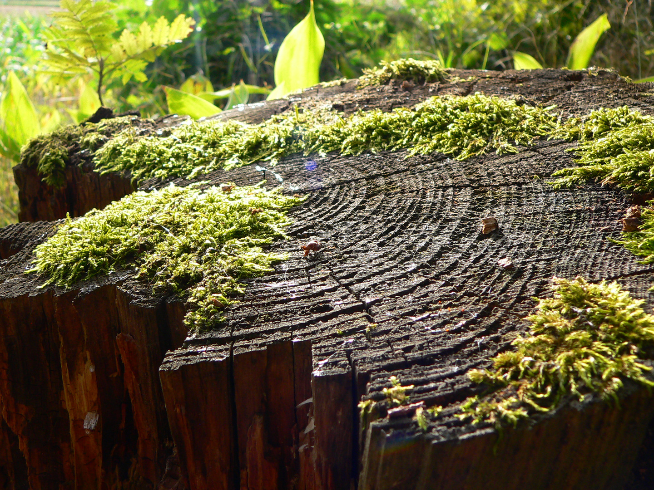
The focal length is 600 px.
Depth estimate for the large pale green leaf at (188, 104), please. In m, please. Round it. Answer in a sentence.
The camera sees the large pale green leaf at (188, 104) at a depth of 0.50m.
